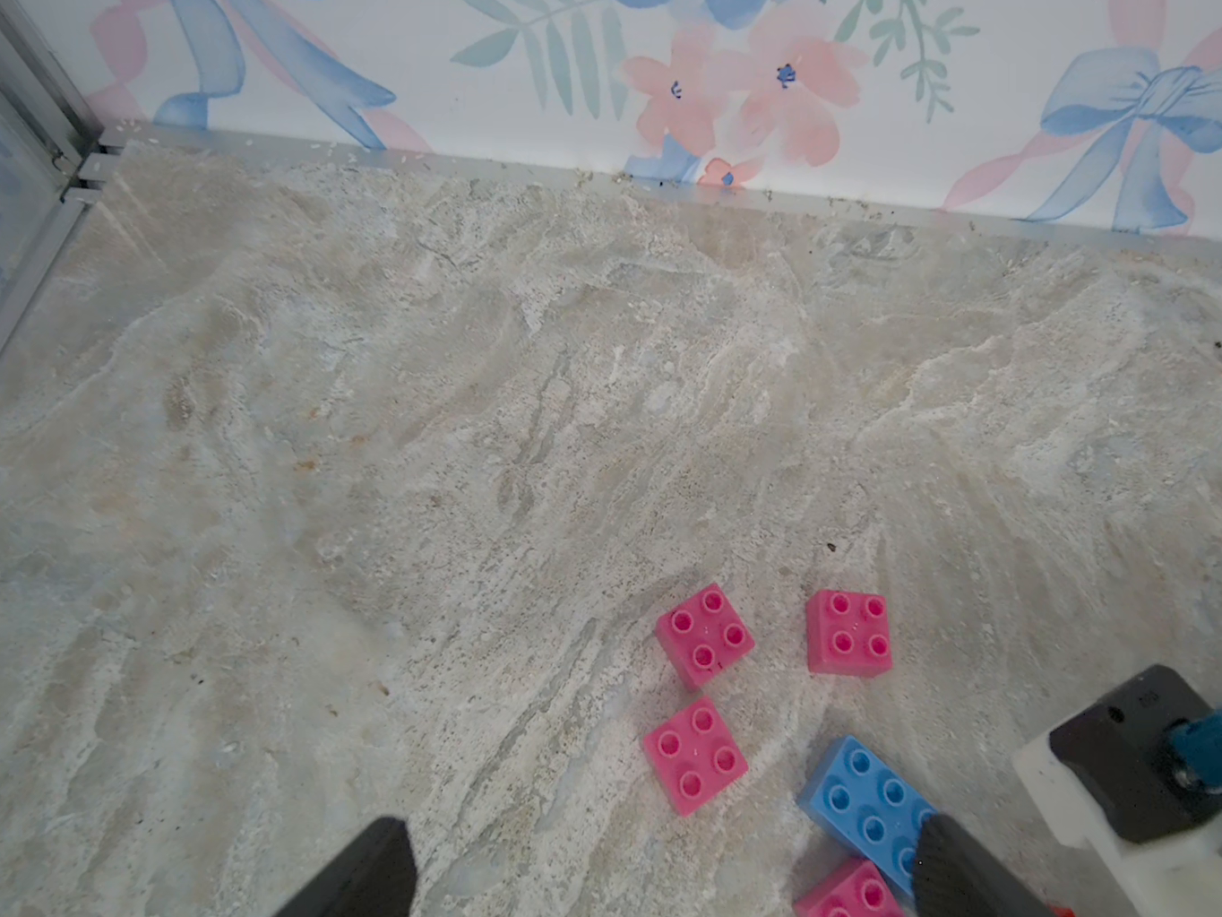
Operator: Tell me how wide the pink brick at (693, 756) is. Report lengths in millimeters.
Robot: The breadth of the pink brick at (693, 756) is about 32 millimeters.
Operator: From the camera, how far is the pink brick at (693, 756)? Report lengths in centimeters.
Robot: Measured from the camera, the pink brick at (693, 756) is 23.9 centimeters away.
